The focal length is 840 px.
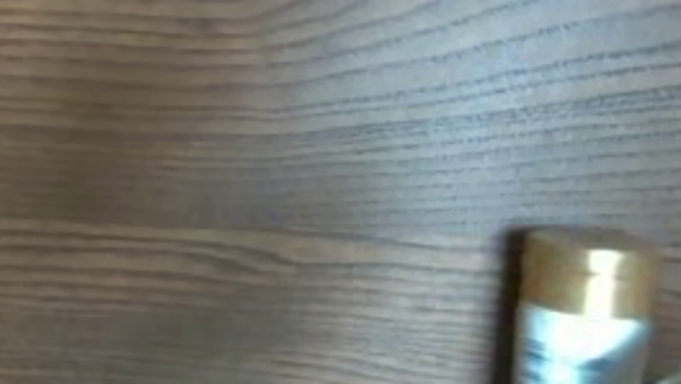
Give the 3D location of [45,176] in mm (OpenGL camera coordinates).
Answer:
(-129, 7, -356)

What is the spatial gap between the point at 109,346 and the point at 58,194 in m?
0.071

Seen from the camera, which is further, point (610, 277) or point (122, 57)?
point (122, 57)

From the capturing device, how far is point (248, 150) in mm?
358

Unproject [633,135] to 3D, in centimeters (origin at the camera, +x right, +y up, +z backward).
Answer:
(12.3, 2.4, -36.4)

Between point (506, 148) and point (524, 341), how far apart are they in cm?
8.4

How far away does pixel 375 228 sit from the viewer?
0.363m

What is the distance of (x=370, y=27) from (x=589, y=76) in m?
0.094

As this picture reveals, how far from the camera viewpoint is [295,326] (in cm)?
36.5

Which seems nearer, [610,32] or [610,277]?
[610,277]

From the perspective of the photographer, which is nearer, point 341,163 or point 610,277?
point 610,277

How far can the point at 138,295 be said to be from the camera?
361mm

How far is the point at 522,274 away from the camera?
367 millimetres

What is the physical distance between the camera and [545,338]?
1.046 feet

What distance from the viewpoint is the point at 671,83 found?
0.363 metres

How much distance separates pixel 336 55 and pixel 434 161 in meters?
0.061

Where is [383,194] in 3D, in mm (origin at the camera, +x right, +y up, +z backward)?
(17, -1, -362)

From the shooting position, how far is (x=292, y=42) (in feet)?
1.166

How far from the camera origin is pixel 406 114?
360mm

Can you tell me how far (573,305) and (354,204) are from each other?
9.9 centimetres

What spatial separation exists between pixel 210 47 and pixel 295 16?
3.8 cm
